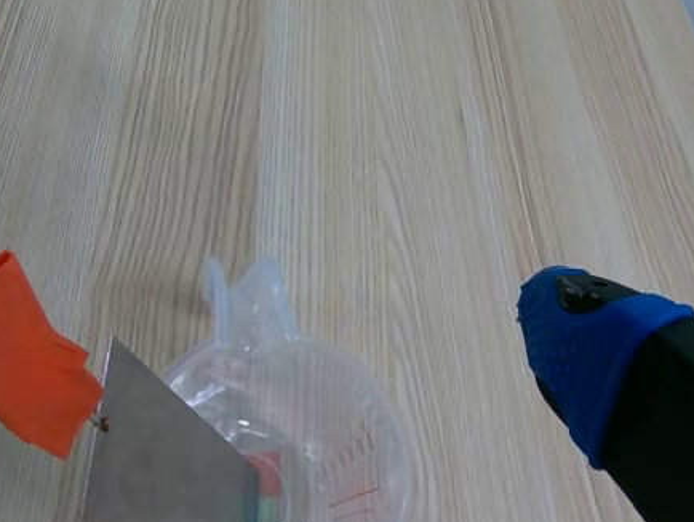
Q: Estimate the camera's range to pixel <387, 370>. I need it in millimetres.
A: 322mm.
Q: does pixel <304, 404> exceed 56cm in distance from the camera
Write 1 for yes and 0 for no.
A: 0
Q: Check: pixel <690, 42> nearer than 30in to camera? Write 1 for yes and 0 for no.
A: 1
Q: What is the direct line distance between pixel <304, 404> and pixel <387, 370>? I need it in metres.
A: 0.071m.
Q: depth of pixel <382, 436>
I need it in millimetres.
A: 226mm.
